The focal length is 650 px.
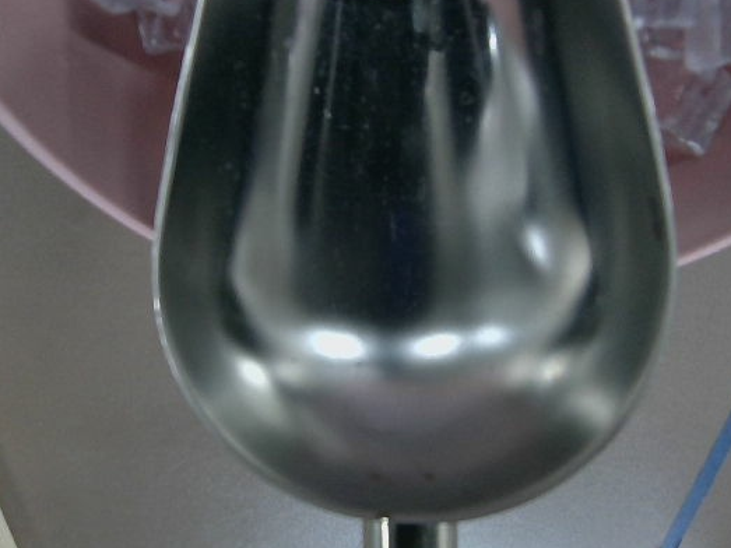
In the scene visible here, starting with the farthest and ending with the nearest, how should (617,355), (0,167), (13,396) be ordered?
(13,396) → (0,167) → (617,355)

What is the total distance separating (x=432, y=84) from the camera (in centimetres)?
13.6

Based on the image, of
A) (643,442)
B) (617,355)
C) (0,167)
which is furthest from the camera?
(643,442)

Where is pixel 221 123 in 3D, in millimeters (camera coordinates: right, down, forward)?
(-29, -31, 130)

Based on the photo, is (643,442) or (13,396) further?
(643,442)

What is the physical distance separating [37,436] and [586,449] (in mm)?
243

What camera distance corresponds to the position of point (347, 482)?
12.1cm

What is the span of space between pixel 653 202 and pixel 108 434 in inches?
9.63

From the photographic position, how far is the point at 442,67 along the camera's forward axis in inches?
5.33

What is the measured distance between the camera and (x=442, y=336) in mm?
130

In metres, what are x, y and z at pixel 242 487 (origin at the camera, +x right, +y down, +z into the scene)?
(-0.059, 0.102, 0.307)

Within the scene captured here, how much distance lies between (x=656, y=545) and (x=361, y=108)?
1.098 feet

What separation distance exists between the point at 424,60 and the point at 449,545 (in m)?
0.097

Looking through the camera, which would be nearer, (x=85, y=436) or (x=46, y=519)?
(x=85, y=436)

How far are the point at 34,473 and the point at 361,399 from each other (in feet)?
0.765

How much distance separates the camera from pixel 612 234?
129mm

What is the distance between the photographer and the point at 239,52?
133 millimetres

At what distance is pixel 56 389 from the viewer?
0.267 m

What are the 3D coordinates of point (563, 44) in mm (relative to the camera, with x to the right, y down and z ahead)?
(41, -47, 134)

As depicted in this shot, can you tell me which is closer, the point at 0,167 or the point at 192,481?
the point at 0,167

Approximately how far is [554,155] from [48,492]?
27.9cm

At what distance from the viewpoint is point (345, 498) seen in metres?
0.121

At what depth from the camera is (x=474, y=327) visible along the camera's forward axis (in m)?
0.130
